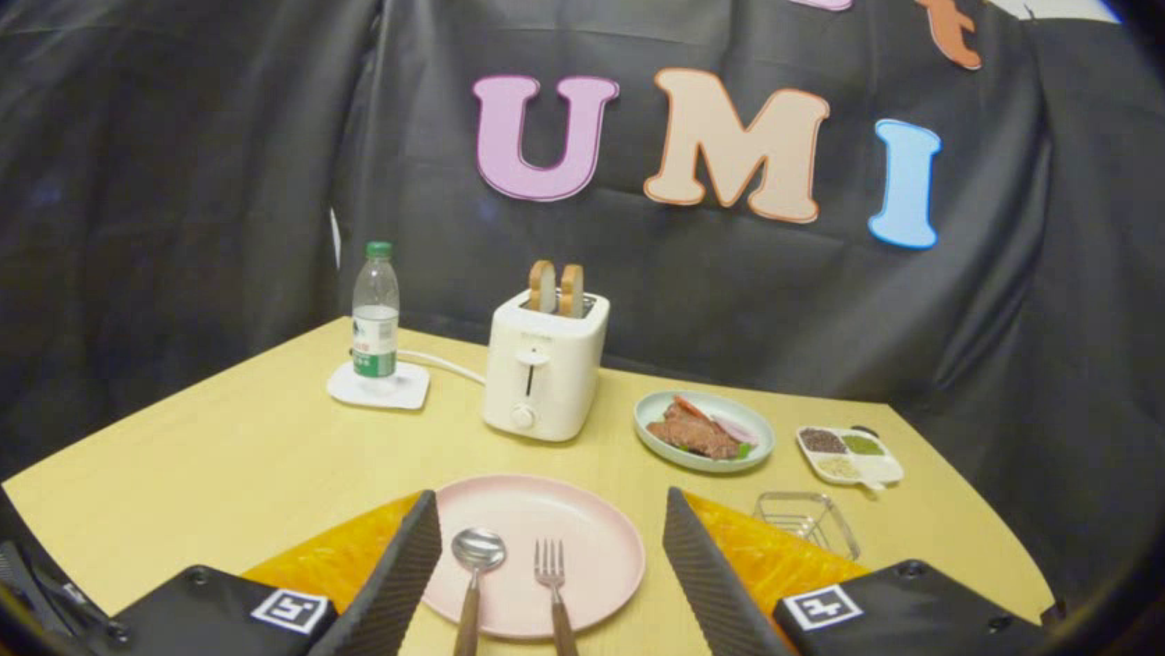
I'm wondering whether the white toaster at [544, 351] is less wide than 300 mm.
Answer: yes
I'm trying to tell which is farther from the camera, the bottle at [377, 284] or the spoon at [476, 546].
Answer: bottle
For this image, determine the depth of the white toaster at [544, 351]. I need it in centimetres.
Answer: 50.0
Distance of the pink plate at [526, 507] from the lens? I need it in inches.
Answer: 16.0
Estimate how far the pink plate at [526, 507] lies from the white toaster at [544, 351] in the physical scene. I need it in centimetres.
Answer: 19.3
